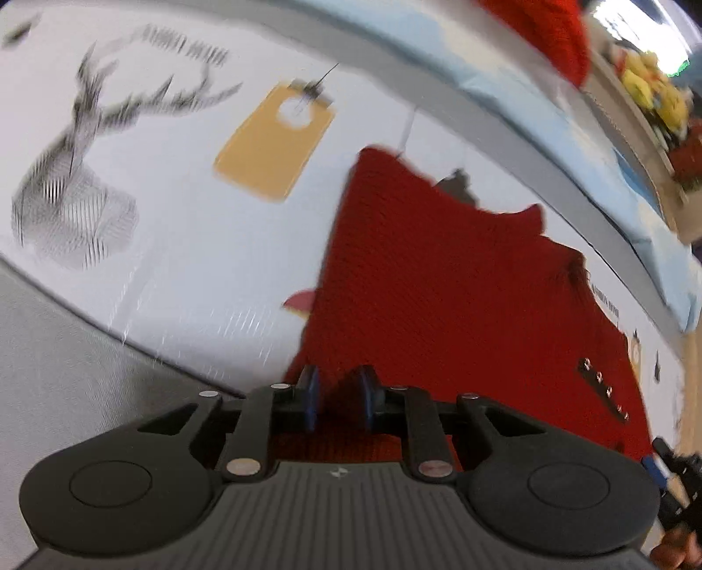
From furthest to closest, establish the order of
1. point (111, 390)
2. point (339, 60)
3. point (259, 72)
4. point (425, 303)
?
point (339, 60)
point (259, 72)
point (425, 303)
point (111, 390)

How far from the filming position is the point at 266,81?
9.36 inches

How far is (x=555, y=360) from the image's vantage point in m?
0.25

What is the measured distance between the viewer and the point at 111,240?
0.17 m

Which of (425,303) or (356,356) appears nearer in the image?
(356,356)

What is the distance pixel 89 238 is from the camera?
0.528 ft

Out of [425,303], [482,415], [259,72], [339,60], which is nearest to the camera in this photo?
[482,415]

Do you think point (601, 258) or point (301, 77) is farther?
point (601, 258)

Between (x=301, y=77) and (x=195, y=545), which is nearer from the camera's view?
(x=195, y=545)

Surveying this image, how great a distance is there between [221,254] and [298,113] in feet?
0.46

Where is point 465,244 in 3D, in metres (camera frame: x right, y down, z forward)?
(0.094, -0.038, 0.234)

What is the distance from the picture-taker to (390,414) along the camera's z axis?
9.8 centimetres

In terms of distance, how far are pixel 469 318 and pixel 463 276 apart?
0.03 meters

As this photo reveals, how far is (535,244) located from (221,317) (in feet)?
0.92

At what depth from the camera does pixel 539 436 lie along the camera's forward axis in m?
0.07

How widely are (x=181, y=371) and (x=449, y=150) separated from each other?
1.007 ft

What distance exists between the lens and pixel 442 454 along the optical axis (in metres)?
0.07

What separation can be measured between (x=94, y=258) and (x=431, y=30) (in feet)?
1.60

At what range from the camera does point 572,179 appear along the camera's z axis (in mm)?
400

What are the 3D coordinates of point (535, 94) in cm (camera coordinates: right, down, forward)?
(32.7, -34.1, 40.4)

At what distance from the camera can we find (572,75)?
14.63 inches

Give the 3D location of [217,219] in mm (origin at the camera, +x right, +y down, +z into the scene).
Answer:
(-80, -48, 196)

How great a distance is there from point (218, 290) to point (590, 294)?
0.39m
